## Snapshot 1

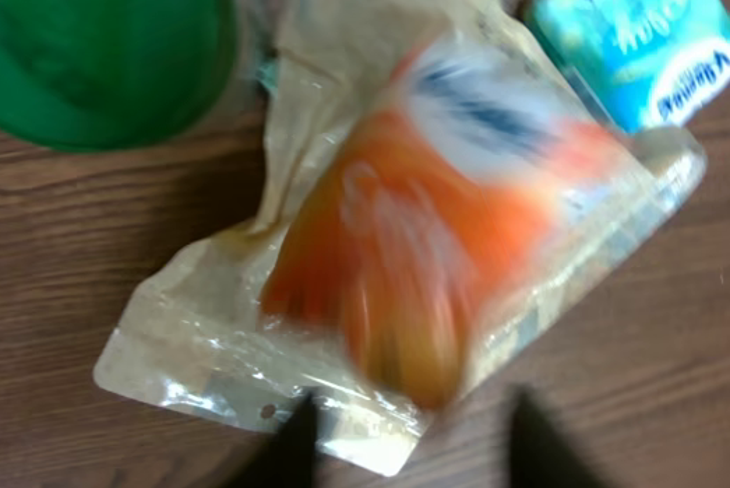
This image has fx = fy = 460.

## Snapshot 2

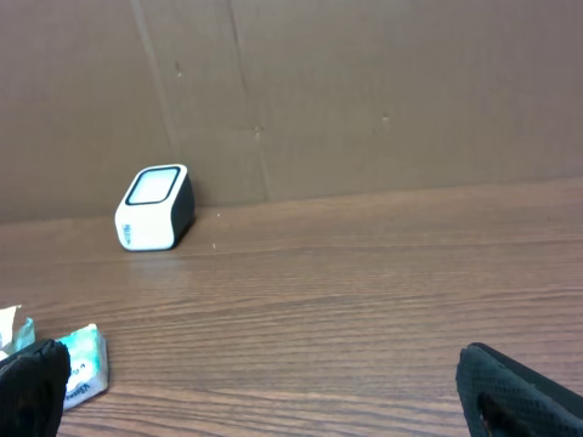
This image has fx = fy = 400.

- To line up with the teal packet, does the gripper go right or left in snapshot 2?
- left
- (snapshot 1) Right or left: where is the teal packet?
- right
